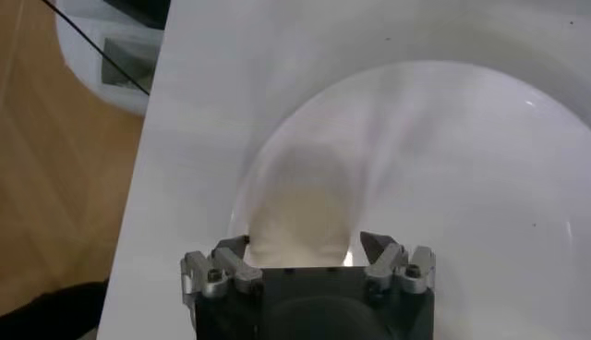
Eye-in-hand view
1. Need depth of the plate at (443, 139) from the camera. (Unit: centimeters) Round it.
25 cm.
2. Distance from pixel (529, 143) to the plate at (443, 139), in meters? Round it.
0.07 m.
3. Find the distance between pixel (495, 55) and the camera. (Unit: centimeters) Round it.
26 cm.
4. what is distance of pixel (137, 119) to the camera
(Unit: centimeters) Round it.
104 cm.
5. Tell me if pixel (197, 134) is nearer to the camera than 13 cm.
Nope.
